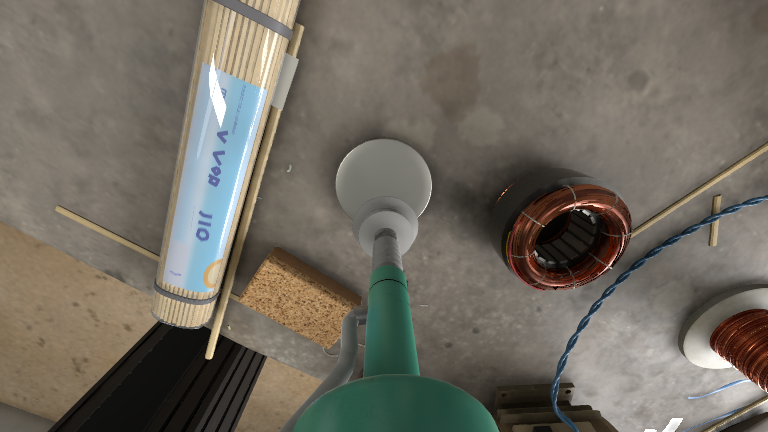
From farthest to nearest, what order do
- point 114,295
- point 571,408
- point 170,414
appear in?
point 114,295, point 170,414, point 571,408

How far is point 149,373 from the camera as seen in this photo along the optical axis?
0.562 metres

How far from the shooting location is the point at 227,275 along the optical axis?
11.65 inches

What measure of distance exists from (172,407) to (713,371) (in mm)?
823

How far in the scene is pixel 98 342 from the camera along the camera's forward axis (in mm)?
1356

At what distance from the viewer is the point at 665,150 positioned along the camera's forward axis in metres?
0.253

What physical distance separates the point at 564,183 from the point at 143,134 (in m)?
0.356

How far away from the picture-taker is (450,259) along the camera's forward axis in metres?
0.297

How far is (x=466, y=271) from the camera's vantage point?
0.303 m

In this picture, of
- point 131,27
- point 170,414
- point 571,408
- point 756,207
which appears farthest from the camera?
point 170,414

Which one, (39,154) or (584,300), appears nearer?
(39,154)

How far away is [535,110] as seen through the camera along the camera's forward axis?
0.785 ft

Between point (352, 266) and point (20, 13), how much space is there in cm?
32.9

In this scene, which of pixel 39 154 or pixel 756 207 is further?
pixel 756 207

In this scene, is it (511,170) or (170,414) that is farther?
(170,414)

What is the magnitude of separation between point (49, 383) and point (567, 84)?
2.480 meters

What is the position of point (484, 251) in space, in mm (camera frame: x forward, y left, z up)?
(294, -106, -37)

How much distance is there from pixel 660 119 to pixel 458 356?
31.9 centimetres

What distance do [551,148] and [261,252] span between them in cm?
29.9

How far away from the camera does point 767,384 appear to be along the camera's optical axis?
11.09 inches

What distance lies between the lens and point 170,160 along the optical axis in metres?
0.254

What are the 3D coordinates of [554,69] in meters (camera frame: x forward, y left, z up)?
(0.227, -0.139, 0.119)

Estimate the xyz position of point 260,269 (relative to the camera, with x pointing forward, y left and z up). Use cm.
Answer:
(26.7, 11.8, -5.1)
